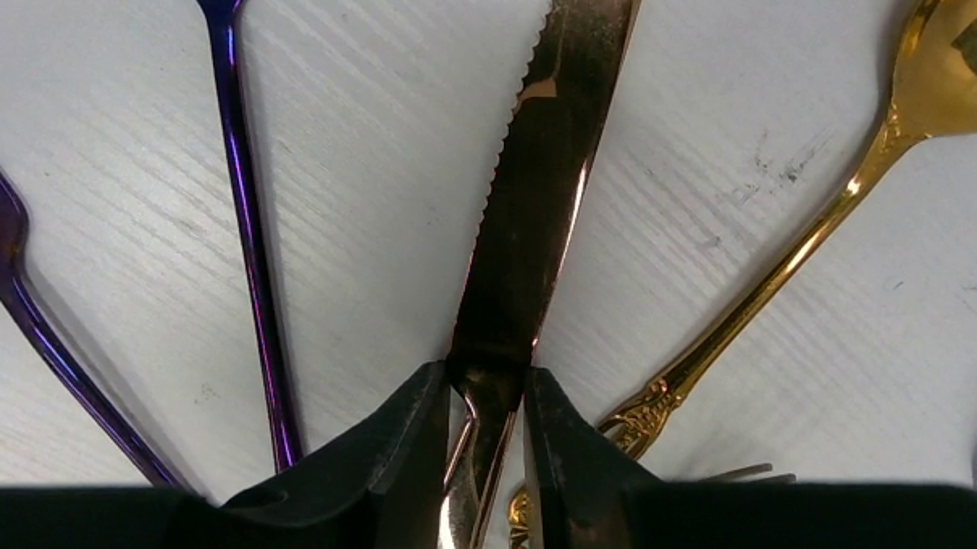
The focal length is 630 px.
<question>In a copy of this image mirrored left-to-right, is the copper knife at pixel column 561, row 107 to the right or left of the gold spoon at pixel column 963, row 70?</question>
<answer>right</answer>
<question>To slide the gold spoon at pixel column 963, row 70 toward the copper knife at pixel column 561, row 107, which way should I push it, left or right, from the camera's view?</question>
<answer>left</answer>
